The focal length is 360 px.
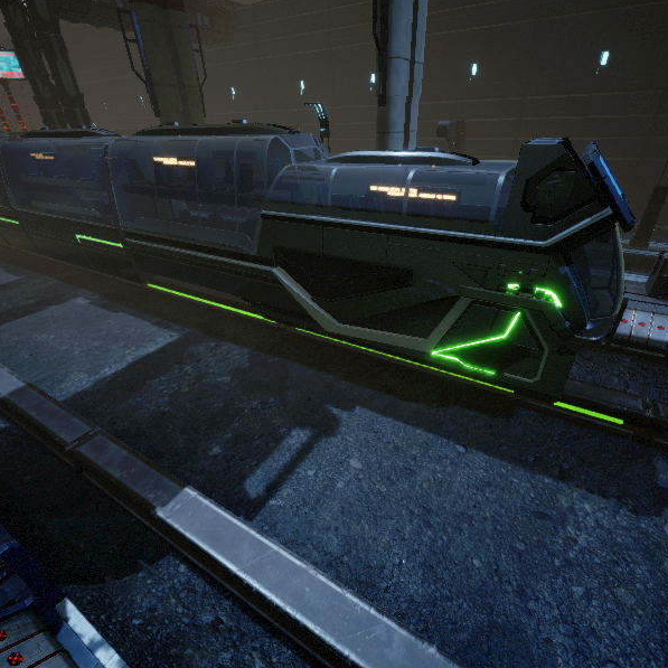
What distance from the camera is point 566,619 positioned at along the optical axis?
504 centimetres

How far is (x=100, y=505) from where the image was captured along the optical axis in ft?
22.6

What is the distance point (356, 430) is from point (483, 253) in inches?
186

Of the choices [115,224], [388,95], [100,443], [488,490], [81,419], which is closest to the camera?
[488,490]

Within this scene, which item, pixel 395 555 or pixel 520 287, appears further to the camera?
pixel 520 287

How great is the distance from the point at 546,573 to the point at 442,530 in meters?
1.63

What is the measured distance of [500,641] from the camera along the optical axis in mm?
4862

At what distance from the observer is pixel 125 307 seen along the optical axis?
14.7 meters

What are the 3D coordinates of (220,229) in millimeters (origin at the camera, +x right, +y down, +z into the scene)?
(-3230, -2976, 10362)

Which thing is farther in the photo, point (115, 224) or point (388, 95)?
point (115, 224)

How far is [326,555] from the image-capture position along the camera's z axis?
19.6ft

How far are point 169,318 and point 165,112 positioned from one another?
358 inches

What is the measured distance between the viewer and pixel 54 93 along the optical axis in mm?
20035

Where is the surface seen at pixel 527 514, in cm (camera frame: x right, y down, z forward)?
(353, 328, 641)

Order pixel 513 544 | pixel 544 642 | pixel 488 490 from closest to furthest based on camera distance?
pixel 544 642 < pixel 513 544 < pixel 488 490

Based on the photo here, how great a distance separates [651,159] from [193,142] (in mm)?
22296

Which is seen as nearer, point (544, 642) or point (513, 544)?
point (544, 642)

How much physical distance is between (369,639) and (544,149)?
7499 mm

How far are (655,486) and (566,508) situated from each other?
77.8 inches

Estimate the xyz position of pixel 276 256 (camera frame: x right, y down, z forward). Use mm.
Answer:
(-1498, -2032, 9505)

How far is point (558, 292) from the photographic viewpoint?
20.6ft

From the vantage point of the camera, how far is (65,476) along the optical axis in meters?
7.51

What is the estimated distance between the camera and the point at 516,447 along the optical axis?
7736 millimetres
